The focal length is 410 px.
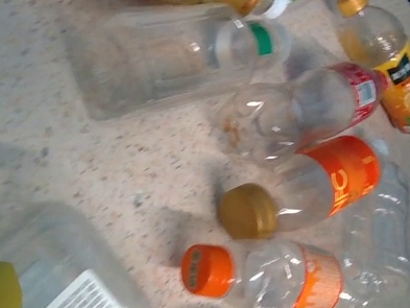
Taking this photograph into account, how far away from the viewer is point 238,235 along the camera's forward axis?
0.28 m

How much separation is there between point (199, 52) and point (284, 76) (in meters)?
0.17

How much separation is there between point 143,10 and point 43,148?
9.3cm

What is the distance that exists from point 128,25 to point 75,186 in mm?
93

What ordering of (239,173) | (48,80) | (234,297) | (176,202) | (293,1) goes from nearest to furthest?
(48,80), (234,297), (176,202), (239,173), (293,1)

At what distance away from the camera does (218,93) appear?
0.26 metres

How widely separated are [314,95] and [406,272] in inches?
6.46

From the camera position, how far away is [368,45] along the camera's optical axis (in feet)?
1.48

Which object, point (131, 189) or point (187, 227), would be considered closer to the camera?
point (131, 189)

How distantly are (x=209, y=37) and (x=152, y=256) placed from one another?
0.14 meters

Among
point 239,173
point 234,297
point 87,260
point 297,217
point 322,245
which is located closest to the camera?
point 87,260

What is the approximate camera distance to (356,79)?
350mm

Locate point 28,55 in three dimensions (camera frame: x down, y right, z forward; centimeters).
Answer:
(-5.4, -9.6, 22.1)

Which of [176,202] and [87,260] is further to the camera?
[176,202]

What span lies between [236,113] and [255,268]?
0.345 ft

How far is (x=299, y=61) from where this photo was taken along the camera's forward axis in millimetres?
406

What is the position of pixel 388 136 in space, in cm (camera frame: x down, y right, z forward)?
(-2.3, 24.0, 52.3)

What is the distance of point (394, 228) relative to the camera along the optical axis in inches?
13.73

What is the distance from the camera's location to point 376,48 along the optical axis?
448 mm

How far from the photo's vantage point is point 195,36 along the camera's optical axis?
23.6cm

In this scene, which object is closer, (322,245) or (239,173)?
(239,173)

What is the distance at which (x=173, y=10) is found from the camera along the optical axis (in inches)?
9.08

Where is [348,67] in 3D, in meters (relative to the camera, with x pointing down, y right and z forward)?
(-0.079, 0.131, 0.363)
